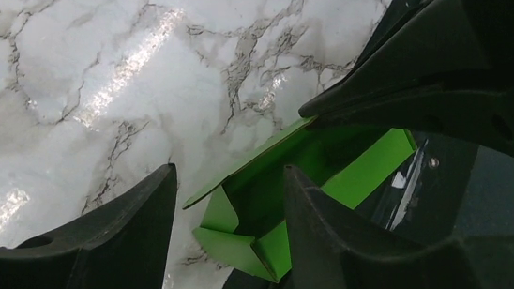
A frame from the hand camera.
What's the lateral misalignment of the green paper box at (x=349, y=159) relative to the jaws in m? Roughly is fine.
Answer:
right by 0.07
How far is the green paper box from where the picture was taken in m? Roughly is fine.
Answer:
0.21
